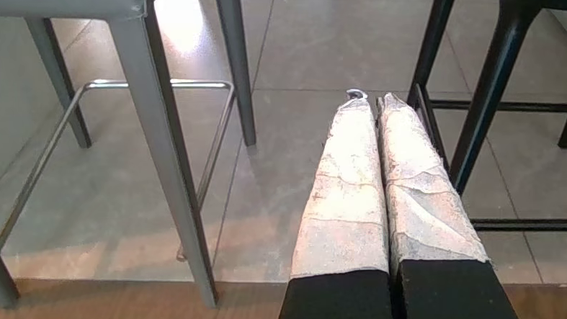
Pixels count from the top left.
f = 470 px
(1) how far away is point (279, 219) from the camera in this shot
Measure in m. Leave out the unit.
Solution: 0.964
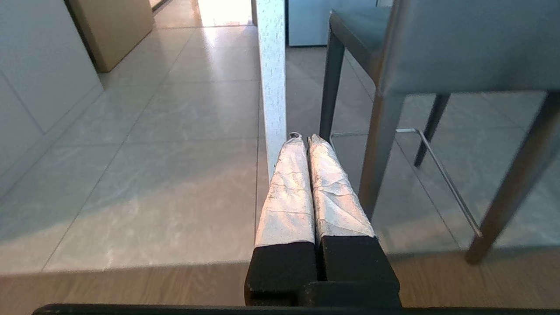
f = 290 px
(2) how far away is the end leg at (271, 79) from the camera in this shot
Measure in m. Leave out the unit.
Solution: 0.476
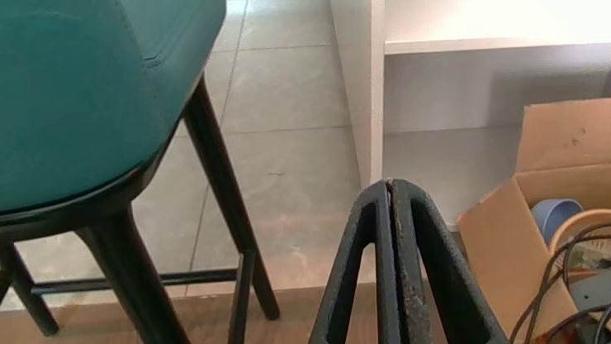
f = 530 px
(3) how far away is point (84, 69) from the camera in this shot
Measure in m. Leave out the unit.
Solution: 0.300
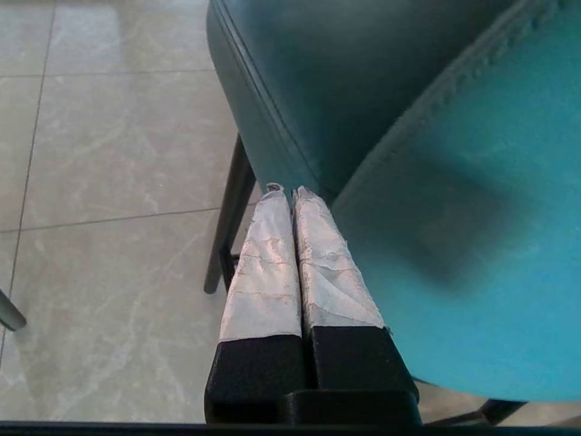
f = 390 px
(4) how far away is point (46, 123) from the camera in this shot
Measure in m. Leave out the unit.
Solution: 1.016
